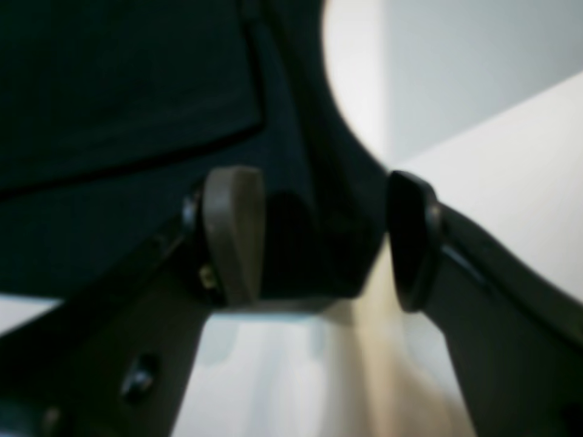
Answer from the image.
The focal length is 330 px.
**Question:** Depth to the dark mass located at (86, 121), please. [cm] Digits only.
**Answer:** 15.9

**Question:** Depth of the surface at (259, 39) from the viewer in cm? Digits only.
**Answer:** 16.0

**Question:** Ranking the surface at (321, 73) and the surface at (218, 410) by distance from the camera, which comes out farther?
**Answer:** surface at (321, 73)

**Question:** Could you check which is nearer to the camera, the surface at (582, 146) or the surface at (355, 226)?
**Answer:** surface at (355, 226)

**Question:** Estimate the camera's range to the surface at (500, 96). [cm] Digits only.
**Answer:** 16.3

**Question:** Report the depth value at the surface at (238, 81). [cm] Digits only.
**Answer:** 15.8

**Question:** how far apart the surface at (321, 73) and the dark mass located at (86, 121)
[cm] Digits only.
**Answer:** 11.0

